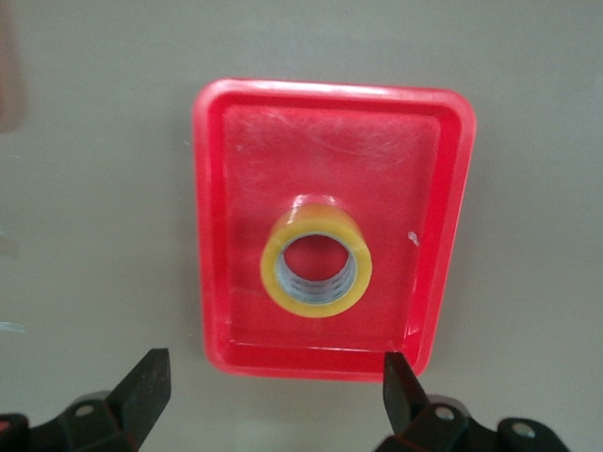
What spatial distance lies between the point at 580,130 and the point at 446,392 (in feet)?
1.140

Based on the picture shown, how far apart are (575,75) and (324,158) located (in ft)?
0.826

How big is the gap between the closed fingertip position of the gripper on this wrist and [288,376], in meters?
0.299

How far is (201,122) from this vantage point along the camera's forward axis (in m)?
0.342

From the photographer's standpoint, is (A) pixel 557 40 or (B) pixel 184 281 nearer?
(A) pixel 557 40

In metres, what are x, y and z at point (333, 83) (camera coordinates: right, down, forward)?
(0.028, -0.141, 0.354)

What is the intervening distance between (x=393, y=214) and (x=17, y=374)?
1.756ft

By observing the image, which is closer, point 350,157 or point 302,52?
point 302,52

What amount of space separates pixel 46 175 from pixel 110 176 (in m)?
0.072

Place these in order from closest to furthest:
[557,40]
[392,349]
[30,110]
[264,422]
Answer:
1. [557,40]
2. [30,110]
3. [392,349]
4. [264,422]

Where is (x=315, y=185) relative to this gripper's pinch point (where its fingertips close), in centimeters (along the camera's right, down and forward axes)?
(2.3, -10.4, 22.5)

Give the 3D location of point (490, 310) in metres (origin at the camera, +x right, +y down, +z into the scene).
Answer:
(0.224, 0.099, 0.434)

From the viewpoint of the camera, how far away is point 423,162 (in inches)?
14.80

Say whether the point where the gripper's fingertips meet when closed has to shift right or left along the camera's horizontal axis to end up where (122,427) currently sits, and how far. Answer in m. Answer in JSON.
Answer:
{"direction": "left", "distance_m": 0.046}

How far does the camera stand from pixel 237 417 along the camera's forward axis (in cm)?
50.3

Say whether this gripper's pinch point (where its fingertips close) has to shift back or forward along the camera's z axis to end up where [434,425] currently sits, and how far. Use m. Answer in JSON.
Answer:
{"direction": "back", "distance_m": 0.064}

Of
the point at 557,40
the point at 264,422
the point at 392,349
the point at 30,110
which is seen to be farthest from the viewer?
the point at 264,422

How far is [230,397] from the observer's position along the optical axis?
1.611 feet

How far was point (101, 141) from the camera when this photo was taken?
38.0cm

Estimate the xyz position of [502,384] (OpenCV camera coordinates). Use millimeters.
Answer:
(259, 205, 471)

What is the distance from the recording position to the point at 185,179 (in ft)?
1.285

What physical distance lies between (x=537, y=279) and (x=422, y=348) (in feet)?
0.510

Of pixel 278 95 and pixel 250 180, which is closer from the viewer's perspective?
pixel 278 95

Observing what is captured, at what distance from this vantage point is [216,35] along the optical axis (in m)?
0.343

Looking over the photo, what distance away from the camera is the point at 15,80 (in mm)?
362

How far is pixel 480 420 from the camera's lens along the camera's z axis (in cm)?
49.2

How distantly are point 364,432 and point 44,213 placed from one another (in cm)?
49.4
